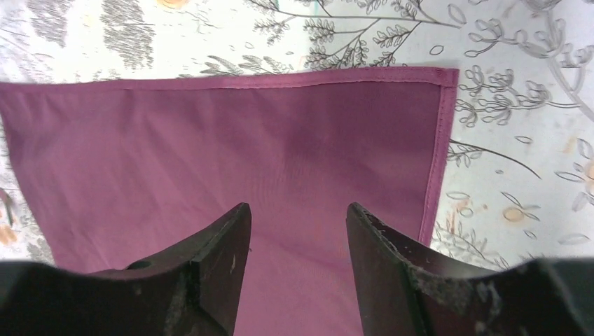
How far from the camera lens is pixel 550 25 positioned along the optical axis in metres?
0.13

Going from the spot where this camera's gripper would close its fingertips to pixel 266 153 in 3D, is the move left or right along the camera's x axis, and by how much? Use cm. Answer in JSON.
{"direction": "left", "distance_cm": 2.3}

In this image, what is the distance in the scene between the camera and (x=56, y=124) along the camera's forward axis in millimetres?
316

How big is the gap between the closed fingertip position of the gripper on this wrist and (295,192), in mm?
68

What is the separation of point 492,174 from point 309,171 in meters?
0.11

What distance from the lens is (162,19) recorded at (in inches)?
8.39

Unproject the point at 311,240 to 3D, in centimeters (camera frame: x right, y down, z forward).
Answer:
(0.9, 5.2, 22.7)

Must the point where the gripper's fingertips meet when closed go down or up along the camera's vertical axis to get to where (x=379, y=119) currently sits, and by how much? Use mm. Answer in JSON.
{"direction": "up", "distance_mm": 48}

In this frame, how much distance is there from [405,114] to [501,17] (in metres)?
0.06

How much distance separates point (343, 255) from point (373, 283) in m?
0.13

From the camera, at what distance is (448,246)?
0.603 feet

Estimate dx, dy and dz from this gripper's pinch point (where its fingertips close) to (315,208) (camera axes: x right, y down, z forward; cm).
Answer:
(1.2, 0.8, 6.6)

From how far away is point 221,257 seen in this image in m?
0.10

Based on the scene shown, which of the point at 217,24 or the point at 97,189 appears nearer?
the point at 217,24

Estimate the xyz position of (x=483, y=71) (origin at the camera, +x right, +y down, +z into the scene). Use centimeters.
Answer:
(8.9, -4.9, 14.6)

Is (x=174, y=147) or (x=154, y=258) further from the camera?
(x=174, y=147)

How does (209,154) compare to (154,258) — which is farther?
(209,154)

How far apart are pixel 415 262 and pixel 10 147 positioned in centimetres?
49.8

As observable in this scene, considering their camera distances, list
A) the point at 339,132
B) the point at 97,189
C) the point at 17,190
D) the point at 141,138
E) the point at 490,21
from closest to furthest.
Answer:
1. the point at 490,21
2. the point at 339,132
3. the point at 141,138
4. the point at 97,189
5. the point at 17,190

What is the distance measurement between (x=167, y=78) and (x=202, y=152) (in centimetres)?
6.2

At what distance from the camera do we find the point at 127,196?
1.008 ft

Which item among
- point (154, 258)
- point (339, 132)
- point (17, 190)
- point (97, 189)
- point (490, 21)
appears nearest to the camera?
point (154, 258)

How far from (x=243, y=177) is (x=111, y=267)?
0.27 m

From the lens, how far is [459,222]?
0.18 meters

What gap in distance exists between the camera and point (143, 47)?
230 mm

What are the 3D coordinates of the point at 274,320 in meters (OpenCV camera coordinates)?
(-0.023, 0.137, 0.278)

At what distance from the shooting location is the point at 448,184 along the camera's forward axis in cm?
17.1
